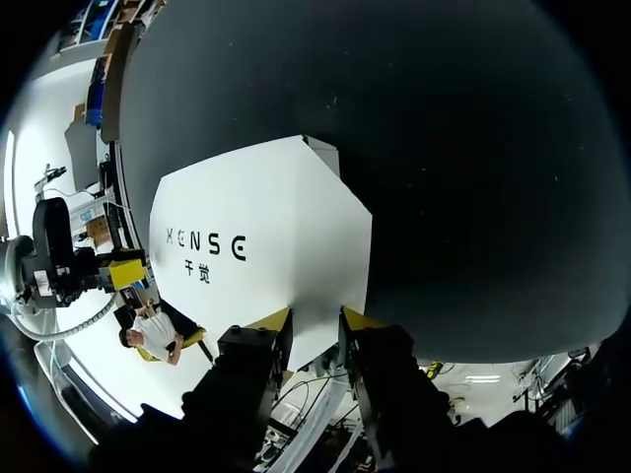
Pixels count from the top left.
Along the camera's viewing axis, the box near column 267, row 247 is 12 cm out.
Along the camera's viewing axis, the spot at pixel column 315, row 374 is 104 cm out.
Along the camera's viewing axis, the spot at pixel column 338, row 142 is 13 cm out.
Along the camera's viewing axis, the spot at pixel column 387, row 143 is 11 cm out.
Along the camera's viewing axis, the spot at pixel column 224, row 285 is 14 cm out.
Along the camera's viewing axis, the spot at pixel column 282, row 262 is 12 cm out.
